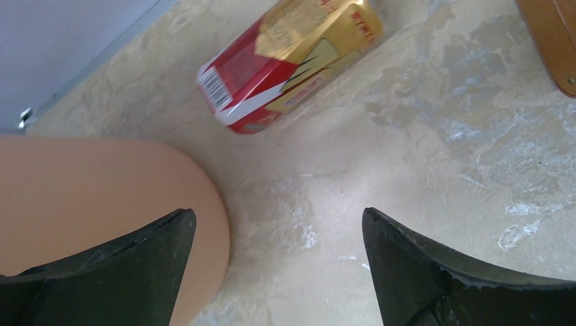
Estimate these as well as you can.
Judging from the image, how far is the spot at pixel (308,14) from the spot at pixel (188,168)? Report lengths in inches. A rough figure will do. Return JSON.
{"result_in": 7}
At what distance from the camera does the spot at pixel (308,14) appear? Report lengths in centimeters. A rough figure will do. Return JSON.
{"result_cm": 19}
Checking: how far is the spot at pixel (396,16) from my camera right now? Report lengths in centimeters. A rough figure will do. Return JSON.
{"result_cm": 23}
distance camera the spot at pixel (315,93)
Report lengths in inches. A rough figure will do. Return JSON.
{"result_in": 10}
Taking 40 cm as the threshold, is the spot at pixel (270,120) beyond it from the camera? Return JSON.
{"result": false}
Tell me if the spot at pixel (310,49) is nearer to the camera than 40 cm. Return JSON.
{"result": true}
